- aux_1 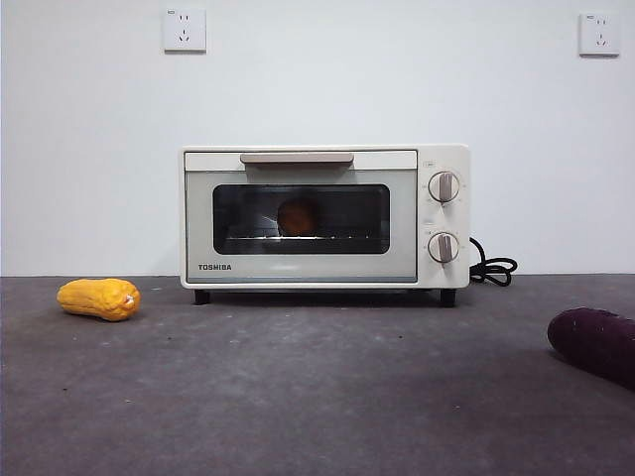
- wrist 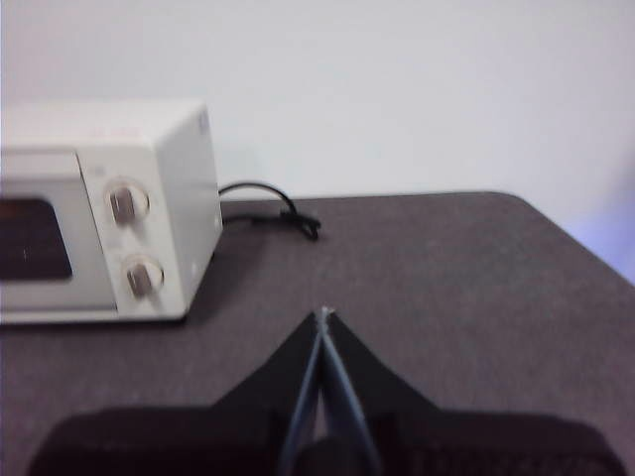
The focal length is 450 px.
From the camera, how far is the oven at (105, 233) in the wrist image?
The depth is 40.0 cm.

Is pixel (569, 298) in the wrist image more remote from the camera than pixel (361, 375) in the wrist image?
yes

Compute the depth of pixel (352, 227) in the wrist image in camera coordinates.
71.2 cm, roughly.

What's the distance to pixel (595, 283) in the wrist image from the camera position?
Looks like 55.9 cm.

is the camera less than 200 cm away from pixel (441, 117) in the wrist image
yes

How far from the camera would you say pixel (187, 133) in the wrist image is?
Its depth is about 46.9 cm.

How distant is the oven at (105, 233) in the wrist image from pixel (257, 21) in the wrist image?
Approximately 45.3 cm.

